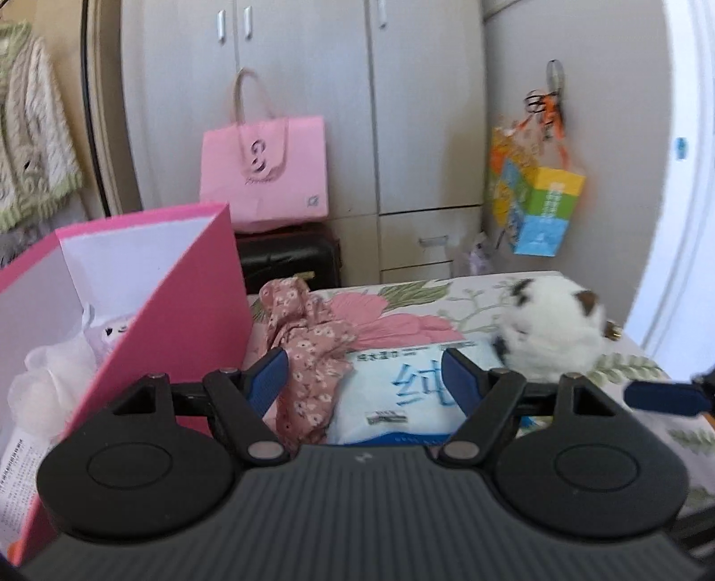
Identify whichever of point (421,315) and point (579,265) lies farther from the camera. point (579,265)
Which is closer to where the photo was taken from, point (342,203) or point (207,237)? point (207,237)
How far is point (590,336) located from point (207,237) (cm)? 24
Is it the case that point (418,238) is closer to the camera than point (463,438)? no
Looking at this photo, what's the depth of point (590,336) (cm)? 17
